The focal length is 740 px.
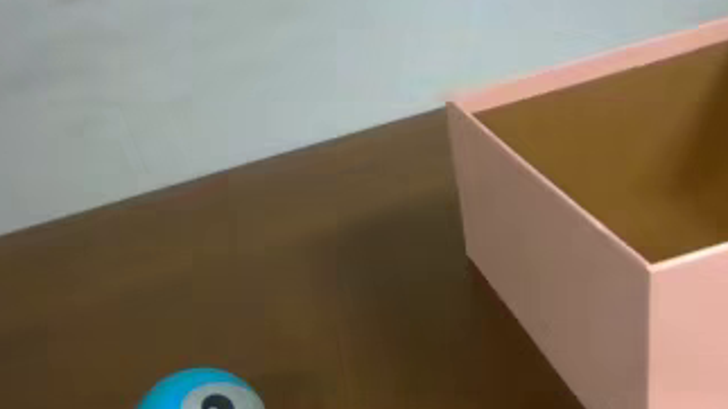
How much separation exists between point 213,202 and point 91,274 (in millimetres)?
111

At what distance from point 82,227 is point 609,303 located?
1.451ft

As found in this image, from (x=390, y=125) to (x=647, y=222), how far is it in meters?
0.261

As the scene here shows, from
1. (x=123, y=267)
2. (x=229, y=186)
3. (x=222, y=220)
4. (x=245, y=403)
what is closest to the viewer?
(x=245, y=403)

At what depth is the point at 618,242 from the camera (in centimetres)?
24.9

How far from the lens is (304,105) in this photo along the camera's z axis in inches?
24.29

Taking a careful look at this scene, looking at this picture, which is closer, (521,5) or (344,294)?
(344,294)

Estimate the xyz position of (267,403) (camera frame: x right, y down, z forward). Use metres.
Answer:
(-0.049, 0.100, 0.365)

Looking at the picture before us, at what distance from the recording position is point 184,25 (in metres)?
0.565

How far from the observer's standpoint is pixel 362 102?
63.0 cm

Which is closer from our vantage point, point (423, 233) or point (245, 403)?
point (245, 403)

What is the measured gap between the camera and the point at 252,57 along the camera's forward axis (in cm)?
58.9

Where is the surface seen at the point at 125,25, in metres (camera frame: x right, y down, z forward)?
(-0.182, -0.135, 0.554)

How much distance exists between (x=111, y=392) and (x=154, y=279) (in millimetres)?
111

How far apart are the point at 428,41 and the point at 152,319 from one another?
327mm

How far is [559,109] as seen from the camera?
1.354 ft

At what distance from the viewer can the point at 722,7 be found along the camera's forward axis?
0.682 m

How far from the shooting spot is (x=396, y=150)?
1.955 feet

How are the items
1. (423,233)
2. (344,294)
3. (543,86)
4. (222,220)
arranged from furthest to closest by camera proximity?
(222,220), (423,233), (344,294), (543,86)

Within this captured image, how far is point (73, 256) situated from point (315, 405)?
272 mm

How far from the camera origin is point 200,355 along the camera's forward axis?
408 millimetres

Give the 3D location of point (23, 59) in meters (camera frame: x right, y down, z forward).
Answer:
(-0.256, -0.109, 0.545)

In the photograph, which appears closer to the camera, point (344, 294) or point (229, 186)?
point (344, 294)
